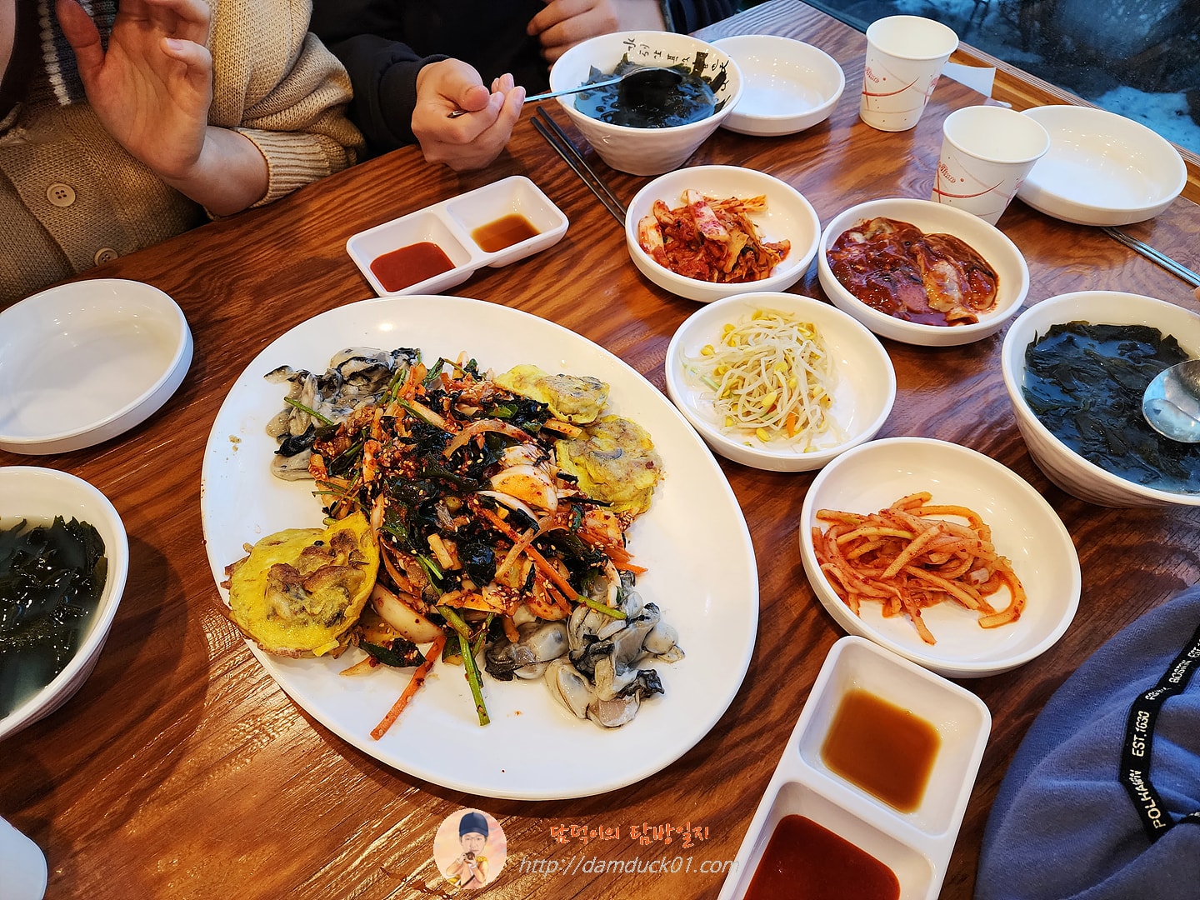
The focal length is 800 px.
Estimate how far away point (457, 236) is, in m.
0.586
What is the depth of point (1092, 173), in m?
0.641
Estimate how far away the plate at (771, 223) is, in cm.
60.3
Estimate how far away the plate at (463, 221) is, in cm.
59.8
